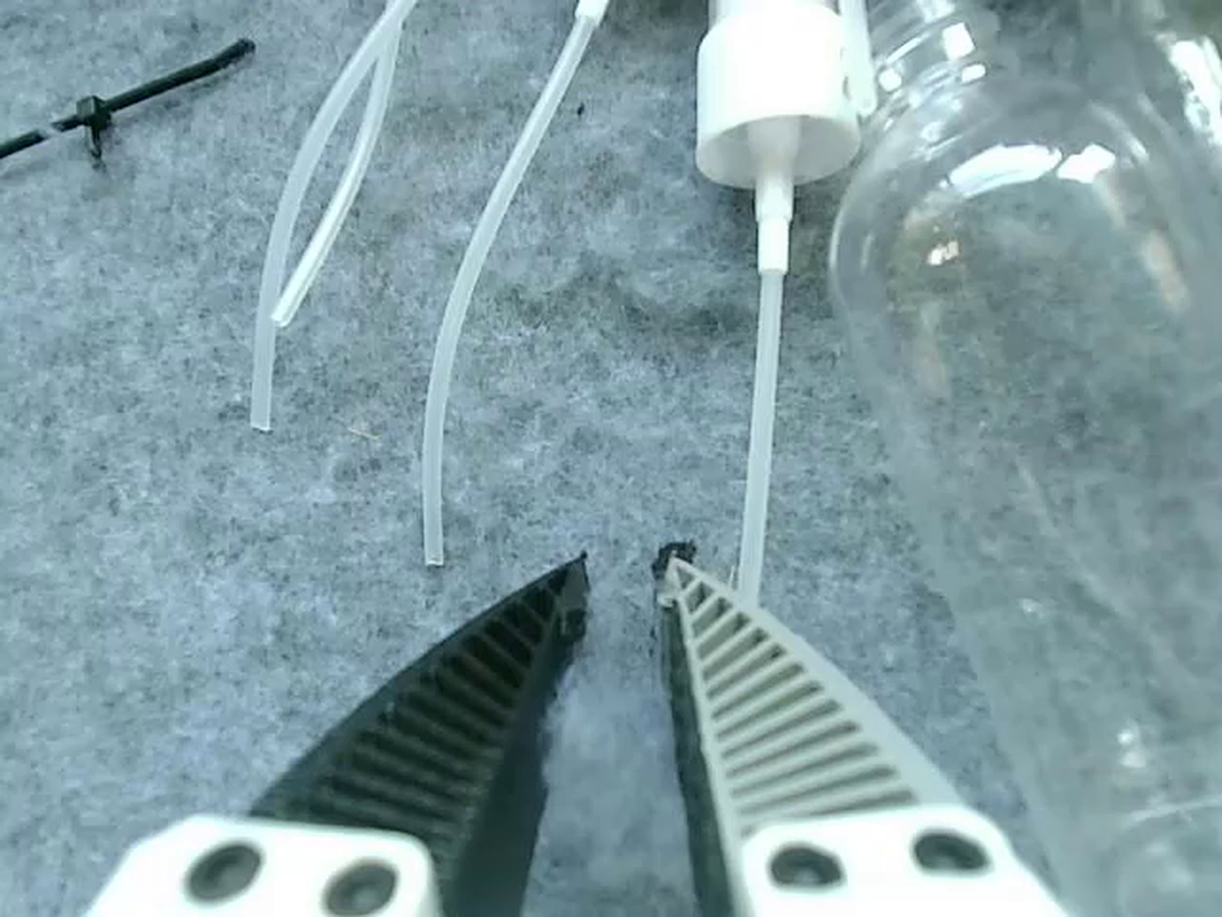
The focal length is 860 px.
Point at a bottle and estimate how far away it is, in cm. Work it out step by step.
Location: (1028, 253)
Endpoints: (1026, 48), (1026, 795)
Apparent size = 795 - 48 = 747 px
True size ≈ 10.8 cm
Depth = focal length · true size / apparent size = 860 · 10.8 / 747 = 12.4 cm
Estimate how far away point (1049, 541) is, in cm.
12.3
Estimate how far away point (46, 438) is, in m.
0.164
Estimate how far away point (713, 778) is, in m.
0.092
